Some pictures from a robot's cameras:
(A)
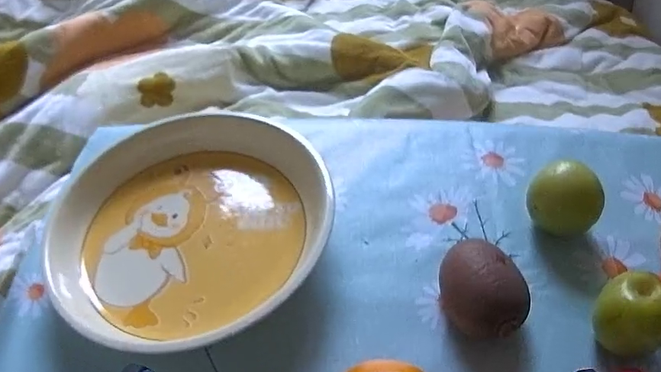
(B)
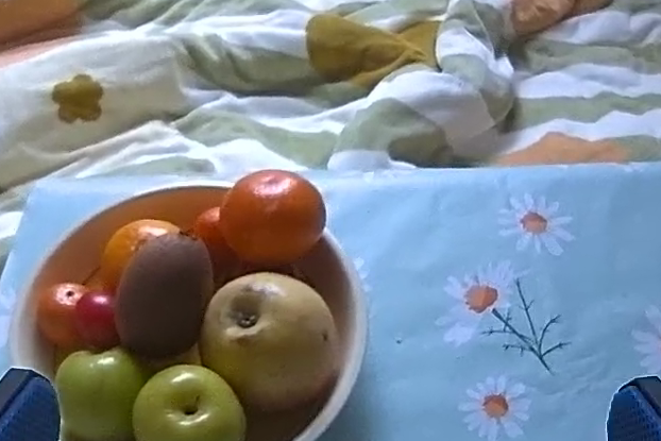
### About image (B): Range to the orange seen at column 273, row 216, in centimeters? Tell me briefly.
Approximately 34.3 cm.

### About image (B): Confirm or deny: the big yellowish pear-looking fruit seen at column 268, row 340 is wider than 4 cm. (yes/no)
yes

